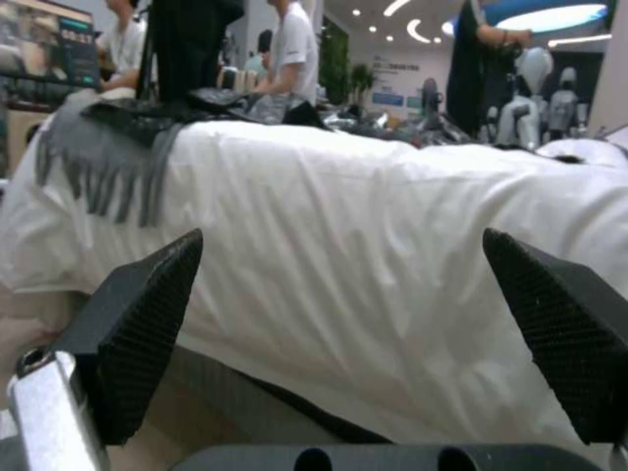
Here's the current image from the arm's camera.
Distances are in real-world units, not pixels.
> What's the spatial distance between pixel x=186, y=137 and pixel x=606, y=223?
54.1 centimeters
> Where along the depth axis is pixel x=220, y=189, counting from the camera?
47.9 centimeters
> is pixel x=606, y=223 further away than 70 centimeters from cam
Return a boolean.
false
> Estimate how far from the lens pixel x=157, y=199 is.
52.7 centimeters
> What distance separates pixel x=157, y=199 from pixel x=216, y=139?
13.1 centimeters
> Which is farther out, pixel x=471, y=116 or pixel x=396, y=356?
pixel x=471, y=116
